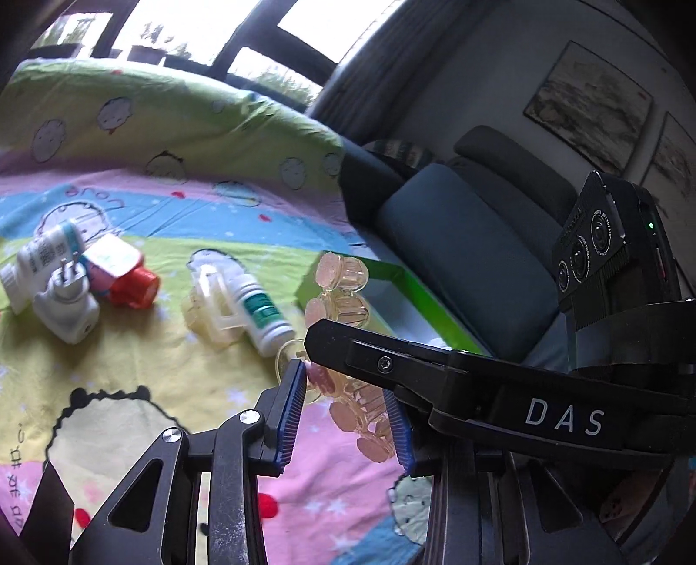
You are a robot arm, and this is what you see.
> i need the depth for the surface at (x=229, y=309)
Roughly 23.3 centimeters.
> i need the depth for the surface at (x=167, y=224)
Roughly 29.5 centimeters.
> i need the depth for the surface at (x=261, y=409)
Roughly 8.2 centimeters.
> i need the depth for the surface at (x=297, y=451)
Roughly 18.5 centimeters.
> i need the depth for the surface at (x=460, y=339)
Roughly 39.0 centimeters.
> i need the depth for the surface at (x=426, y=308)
Roughly 42.7 centimeters.
